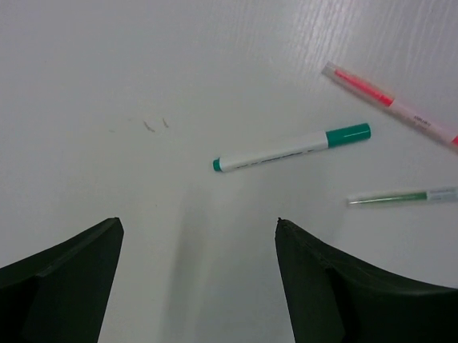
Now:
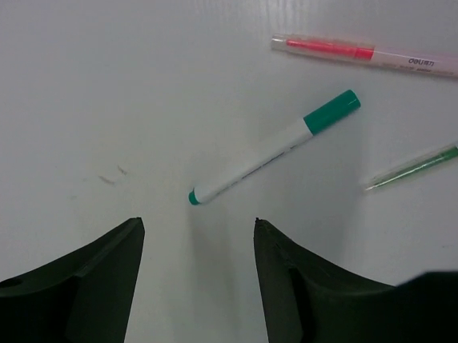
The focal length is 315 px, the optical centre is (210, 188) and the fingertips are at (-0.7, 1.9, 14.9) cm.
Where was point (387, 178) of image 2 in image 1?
[369, 199]
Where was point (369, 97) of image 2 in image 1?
[378, 134]
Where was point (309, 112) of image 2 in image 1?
[331, 129]
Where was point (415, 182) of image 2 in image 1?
[390, 209]
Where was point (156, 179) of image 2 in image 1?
[191, 140]
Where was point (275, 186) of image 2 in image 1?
[284, 177]
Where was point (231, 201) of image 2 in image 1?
[245, 177]
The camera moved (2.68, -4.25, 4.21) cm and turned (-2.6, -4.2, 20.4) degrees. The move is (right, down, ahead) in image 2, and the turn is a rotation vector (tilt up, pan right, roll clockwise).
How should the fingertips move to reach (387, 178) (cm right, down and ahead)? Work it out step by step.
Same point in image 1: (369, 199)
Lens distortion: small
With the camera's turn undone = (369, 199) rotated by (2.6, 4.2, -20.4) degrees = (390, 122)
Shift in y = 122 − 178 = -56 px
Pixels from centre = 122 − 188 = -66 px
Depth = (focal length × move down − pixels from centre × move ahead) ÷ shift = (315 × (-4.25) − (-66) × 4.21) ÷ (-56) = (-1338.75 − (-277.86)) ÷ (-56) = -1060.89 ÷ (-56) = 18.9 cm
Right of the camera = (x − centre x) × depth ÷ focal length = (387 − 210) × 18.9 ÷ 315 = 10.6 cm
Down from the camera = (y − centre y) × depth ÷ focal length = (178 − 188) × 18.9 ÷ 315 = -0.6 cm
From the fingertips = (right, down, depth) − fingertips = (10.6, -0.6, 18.9) − (-0.7, 1.9, 14.9) = (11.3, -2.5, 4.0) cm
Would the fingertips close on that exact spot? no
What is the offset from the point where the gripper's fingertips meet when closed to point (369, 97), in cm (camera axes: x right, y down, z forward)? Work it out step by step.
Same point in image 1: (378, 134)
Lens distortion: small
With the camera's turn undone = (378, 134) rotated by (2.6, 4.2, -20.4) degrees = (377, 54)
Shift in y = 54 − 97 = -43 px
Pixels from centre = 54 − 188 = -134 px
Depth = (focal length × move down − pixels from centre × move ahead) ÷ shift = (315 × (-4.25) − (-134) × 4.21) ÷ (-43) = (-1338.75 − (-564.14)) ÷ (-43) = -774.61 ÷ (-43) = 18.0 cm
Right of the camera ≈ 9.2 cm
Down from the camera ≈ -5.3 cm
From the fingertips = (right, down, depth) − fingertips = (9.2, -5.3, 18.0) − (-0.7, 1.9, 14.9) = (9.9, -7.2, 3.1) cm
Would the fingertips close on that exact spot? no
